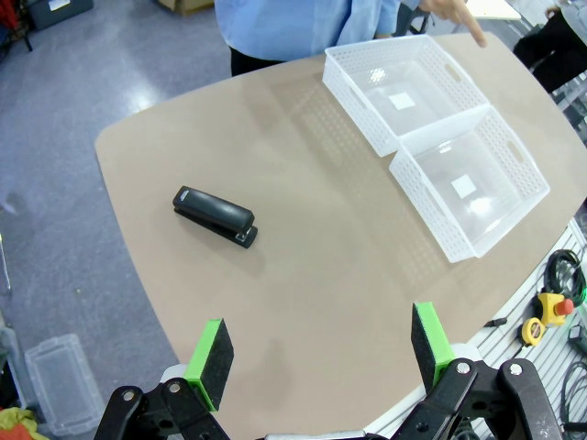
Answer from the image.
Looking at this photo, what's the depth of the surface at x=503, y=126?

561 millimeters

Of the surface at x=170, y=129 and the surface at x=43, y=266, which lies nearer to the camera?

the surface at x=170, y=129

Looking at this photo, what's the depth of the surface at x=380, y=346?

436 millimeters

